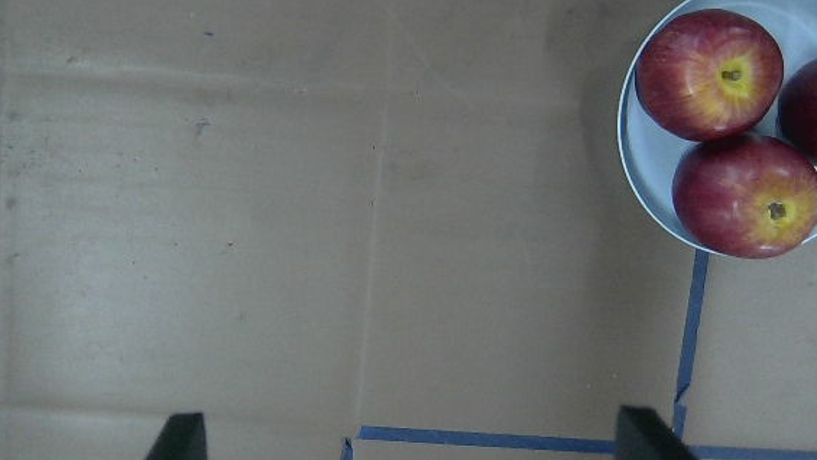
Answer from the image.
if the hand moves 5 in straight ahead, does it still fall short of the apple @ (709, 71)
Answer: Yes.
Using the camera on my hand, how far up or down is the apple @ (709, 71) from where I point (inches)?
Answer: 3.8 in up.
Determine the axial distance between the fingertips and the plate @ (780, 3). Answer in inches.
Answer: 12.0 in.
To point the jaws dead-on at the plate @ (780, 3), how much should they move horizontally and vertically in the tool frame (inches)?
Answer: 10.6 in right; 5.7 in up.
